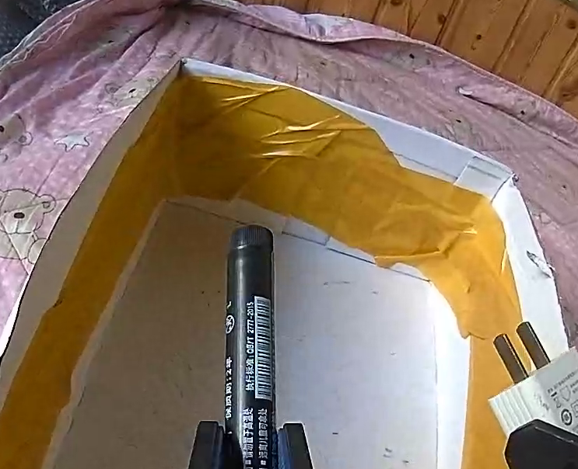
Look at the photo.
Query: How far from the camera would you say the point at (18, 387) is, in centimetres?
Result: Approx. 15.6 cm.
Query: Distance from the point at (36, 158) to the point at (404, 276), in centimetres?
Result: Approx. 29.4 cm.
Query: Check whether the distance from the camera to the point at (242, 4) exceeds 98 cm. True or false?
Result: False.
Query: Tell me the distance from the viewpoint to the point at (221, 47). Give it in centimetres.
Result: Approx. 52.1 cm.
